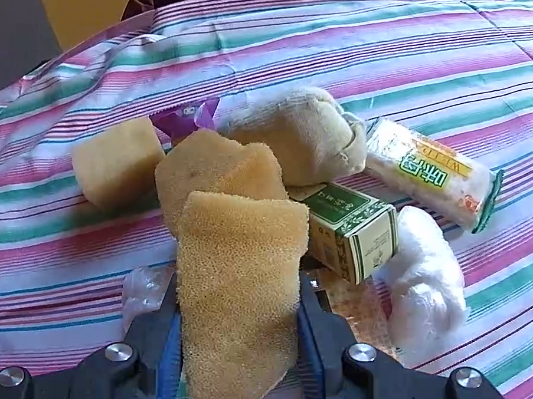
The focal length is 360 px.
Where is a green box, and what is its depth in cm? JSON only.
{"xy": [353, 229], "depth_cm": 15.4}
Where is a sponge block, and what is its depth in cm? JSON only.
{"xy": [117, 164], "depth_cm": 24.0}
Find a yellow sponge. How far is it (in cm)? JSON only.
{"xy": [241, 282], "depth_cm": 9.9}
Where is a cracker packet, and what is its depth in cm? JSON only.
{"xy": [430, 176], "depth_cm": 20.5}
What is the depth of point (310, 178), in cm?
18.6
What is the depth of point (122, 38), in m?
0.41
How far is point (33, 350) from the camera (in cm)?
19.4
